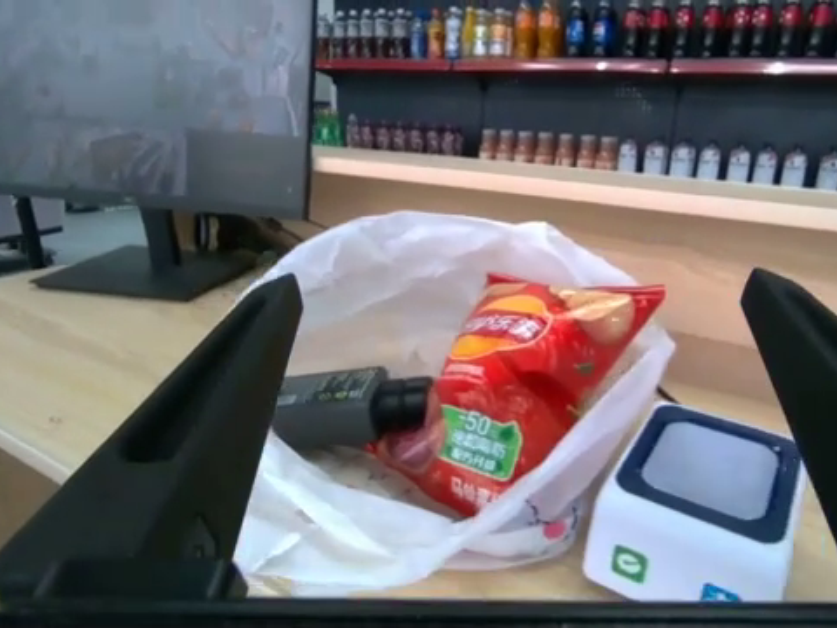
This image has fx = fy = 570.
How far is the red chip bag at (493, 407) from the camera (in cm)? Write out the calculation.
Physical size ≈ 17.3 cm
Edges: (431, 496), (578, 288)
Size in the image = √((578 − 431)² + (496 − 288)²) = 255 px
Distance from the camera = focal length × physical size ÷ size in the image = 570 × 17.3 ÷ 255 = 38.7 cm
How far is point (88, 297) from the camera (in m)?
0.729
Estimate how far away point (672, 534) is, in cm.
28.0
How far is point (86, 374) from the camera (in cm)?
54.6
